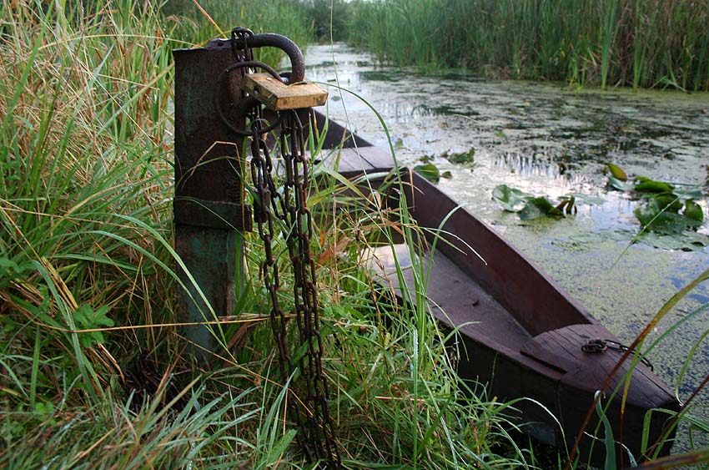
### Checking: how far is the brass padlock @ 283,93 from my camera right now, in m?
approximately 0.824 meters

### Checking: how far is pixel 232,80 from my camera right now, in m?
approximately 0.912 meters

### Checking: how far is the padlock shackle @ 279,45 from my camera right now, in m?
approximately 0.897 meters

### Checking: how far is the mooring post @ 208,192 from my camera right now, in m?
approximately 0.952 meters

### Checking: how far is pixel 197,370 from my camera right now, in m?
approximately 0.980 meters

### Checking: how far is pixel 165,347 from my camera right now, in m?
approximately 0.996 meters

